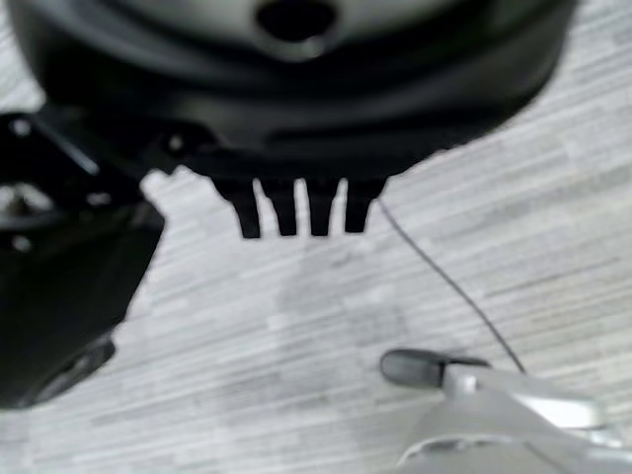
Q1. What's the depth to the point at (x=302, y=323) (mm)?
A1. 667 mm, roughly.

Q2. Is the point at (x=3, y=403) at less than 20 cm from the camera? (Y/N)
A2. Y

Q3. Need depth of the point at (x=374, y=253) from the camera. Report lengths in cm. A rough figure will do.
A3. About 64 cm.

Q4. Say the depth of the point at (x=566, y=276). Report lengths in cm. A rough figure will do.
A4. Depth: 53 cm.

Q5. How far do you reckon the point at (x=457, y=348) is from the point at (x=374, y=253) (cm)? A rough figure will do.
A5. ~24 cm

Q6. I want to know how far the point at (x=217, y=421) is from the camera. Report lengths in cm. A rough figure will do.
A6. Its depth is about 71 cm.

